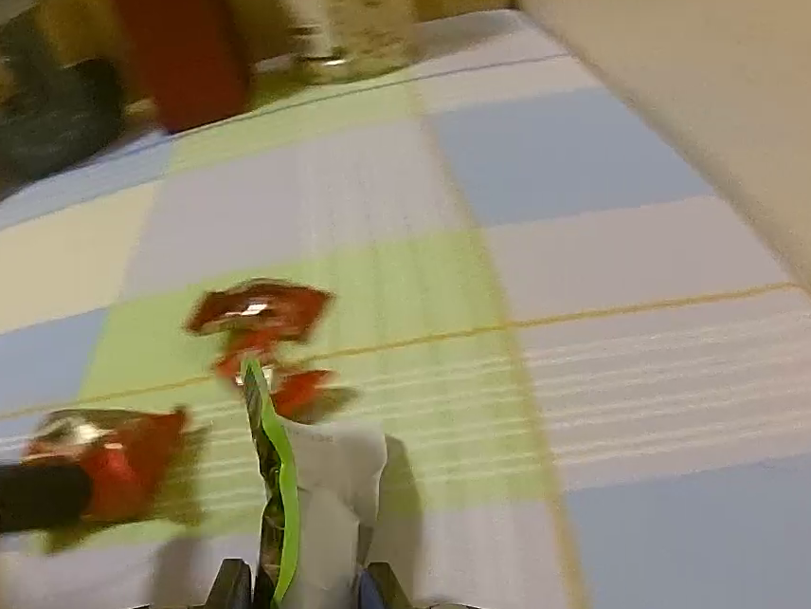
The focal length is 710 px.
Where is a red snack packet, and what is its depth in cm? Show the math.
Pixel: (288, 311)
Opposite edges: (197, 304), (321, 312)
Apparent span = sqrt((321 - 197)**2 + (312 - 304)**2) = 124 px
Physical span ~ 5.1 cm
Distance = focal length * physical span / apparent span = 710 * 5.1 / 124 = 29.2 cm
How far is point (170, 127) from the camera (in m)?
0.49
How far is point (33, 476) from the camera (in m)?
0.17
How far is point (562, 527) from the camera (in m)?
0.18
